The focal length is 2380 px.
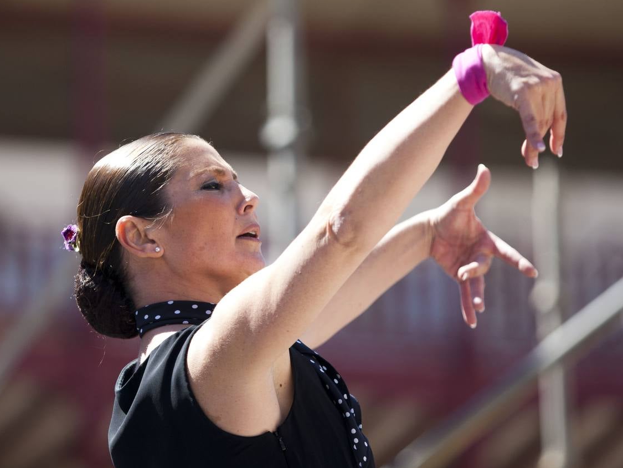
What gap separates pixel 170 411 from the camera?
11.0ft

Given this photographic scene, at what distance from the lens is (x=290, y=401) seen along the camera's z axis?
3.50m

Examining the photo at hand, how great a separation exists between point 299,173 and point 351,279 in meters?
4.17

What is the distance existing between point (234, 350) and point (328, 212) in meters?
0.25

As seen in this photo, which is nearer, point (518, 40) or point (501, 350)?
point (501, 350)

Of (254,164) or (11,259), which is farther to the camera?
(254,164)

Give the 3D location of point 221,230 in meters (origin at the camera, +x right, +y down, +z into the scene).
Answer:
(-0.14, 0.00, 3.68)

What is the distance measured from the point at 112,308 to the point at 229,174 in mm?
301

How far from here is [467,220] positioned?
4.09 metres

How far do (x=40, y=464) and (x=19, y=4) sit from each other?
5.37m

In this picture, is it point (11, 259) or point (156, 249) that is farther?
point (11, 259)

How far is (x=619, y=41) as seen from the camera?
21969 millimetres

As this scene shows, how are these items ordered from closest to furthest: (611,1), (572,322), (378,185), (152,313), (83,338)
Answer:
1. (378,185)
2. (152,313)
3. (572,322)
4. (83,338)
5. (611,1)

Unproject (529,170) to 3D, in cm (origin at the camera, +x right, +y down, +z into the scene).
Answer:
(202, -59, 2207)

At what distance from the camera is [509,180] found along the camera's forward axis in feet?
74.9

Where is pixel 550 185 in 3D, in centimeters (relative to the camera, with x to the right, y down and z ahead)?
(97, -20, 963)

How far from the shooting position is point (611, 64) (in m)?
22.5

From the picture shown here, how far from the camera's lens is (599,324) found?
19.9 ft

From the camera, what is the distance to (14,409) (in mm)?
15136

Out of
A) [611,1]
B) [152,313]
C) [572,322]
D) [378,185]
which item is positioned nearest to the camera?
[378,185]

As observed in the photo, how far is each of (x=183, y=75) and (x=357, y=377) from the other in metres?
5.50

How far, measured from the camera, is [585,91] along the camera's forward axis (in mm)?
22751

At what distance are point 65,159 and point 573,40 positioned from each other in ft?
15.6
